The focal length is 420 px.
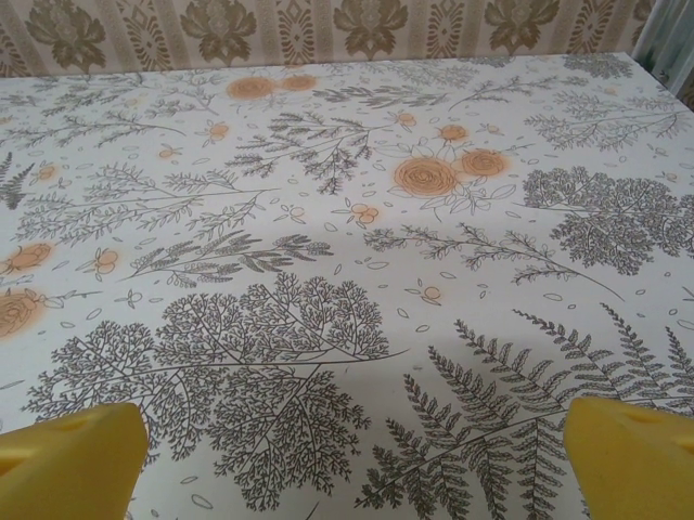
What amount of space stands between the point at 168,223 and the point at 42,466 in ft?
0.654

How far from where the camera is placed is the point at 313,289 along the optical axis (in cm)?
21.4

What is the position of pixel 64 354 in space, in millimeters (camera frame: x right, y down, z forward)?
(-131, 44, 192)

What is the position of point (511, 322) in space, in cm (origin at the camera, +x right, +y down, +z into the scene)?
(7.6, 2.9, 19.8)

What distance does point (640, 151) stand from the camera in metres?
0.285

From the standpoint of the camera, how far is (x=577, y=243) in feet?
0.757

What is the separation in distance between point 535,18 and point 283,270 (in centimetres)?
36.3

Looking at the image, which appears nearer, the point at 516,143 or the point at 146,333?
the point at 146,333

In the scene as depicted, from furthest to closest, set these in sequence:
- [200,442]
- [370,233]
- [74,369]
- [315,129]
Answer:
[315,129] > [370,233] > [74,369] > [200,442]

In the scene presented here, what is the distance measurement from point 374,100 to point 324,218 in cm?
14.2

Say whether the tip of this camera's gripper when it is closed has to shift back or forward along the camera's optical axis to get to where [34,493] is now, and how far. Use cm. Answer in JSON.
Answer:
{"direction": "back", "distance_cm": 3.0}

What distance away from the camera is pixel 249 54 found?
1.359 ft

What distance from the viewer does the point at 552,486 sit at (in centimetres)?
15.2

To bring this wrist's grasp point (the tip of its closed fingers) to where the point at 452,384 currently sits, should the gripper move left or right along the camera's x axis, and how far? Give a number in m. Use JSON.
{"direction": "right", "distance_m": 0.042}

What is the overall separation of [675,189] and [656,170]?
1.9 cm

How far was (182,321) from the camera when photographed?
7.99 inches

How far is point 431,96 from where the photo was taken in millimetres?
340

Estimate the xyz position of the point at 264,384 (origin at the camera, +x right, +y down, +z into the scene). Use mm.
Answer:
(-37, 53, 181)

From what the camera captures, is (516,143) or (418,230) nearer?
(418,230)

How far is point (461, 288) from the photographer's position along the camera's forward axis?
0.212 meters

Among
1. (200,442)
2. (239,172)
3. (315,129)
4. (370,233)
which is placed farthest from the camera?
(315,129)

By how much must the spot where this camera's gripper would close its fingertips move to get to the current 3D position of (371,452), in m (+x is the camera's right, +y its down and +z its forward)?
(0.007, 0.038, 0.068)

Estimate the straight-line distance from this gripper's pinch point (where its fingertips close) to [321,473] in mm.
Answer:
78

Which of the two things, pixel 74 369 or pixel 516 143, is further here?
pixel 516 143

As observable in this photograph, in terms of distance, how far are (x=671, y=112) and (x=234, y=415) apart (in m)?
0.371

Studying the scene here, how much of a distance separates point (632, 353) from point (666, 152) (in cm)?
17.6

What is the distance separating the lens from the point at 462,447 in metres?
0.162
